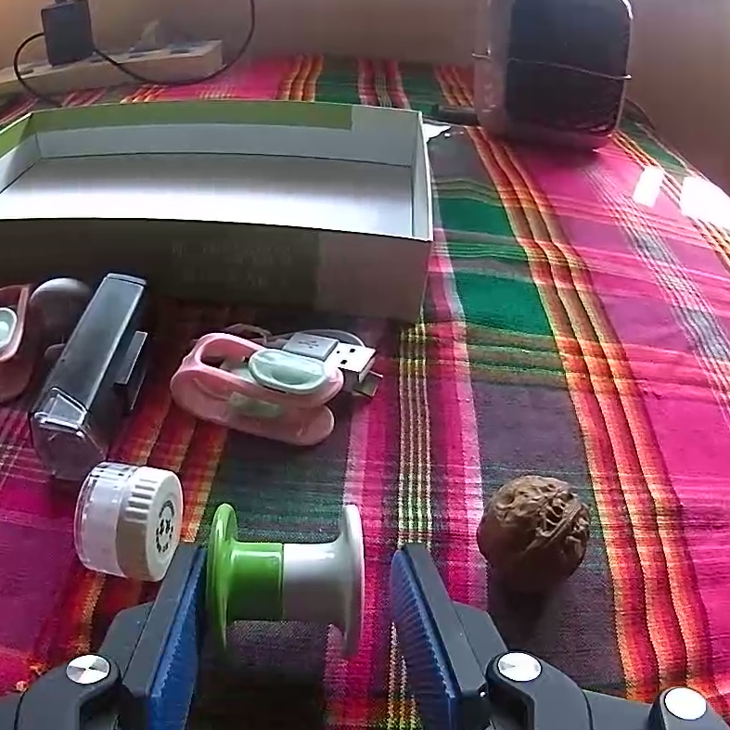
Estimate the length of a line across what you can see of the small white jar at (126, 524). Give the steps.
Physical size ≈ 2.6 cm
Endpoints: (117, 577), (138, 465)
Apparent size = √((138 - 117)² + (577 - 465)²) = 114 px
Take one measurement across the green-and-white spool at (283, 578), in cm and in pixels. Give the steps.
Physical size ≈ 3.0 cm
Endpoints: (205, 578), (363, 580)
Apparent size = √((363 - 205)² + (580 - 578)²) = 158 px
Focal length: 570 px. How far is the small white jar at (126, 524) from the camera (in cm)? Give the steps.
Distance from the camera = focal length × physical size / apparent size = 570 × 2.6 / 114 = 13.0 cm
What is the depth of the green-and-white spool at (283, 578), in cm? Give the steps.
Distance from the camera = focal length × physical size / apparent size = 570 × 3.0 / 158 = 10.8 cm
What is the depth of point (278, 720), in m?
0.11
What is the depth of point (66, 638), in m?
0.12
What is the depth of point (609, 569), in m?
0.14
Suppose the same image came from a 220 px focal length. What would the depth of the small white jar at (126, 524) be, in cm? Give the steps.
Distance from the camera = focal length × physical size / apparent size = 220 × 2.6 / 114 = 5.0 cm
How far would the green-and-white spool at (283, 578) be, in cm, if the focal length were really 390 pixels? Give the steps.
Distance from the camera = focal length × physical size / apparent size = 390 × 3.0 / 158 = 7.4 cm
